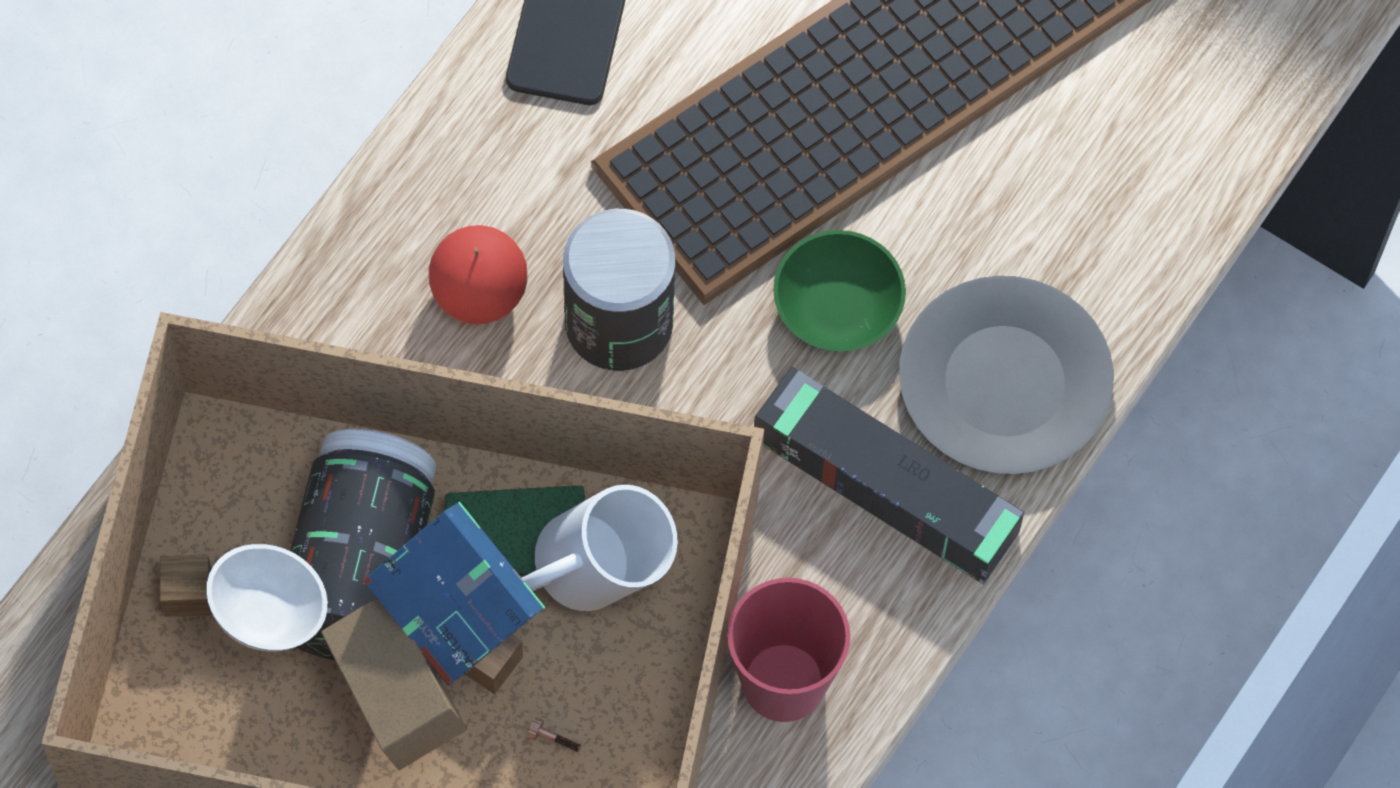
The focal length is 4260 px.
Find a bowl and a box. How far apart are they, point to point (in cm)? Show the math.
Bowl: pixel (839, 290), depth: about 290.6 cm
Box: pixel (453, 593), depth: about 267.2 cm
Offset across the image: about 31.8 cm
Depth offset = 290.6 - 267.2 = 23.4 cm
Total distance = sqrt(offset across the image^2 + depth offset^2) = sqrt(31.8^2 + 23.4^2) = 39.5 cm
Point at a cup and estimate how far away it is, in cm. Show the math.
Position in the image: (787, 646)
Edges: (770, 580), (813, 710)
Size in the image = sqrt((813 - 770)^2 + (710 - 580)^2) = 137 px
Real size: about 9.0 cm
Depth = focal length * real size / size in the image = 4260 * 9.0 / 137 = 279.9 cm
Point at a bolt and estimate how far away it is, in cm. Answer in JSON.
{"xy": [550, 735], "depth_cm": 277.1}
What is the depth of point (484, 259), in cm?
284.7
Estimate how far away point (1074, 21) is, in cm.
297.3
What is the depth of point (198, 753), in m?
2.773
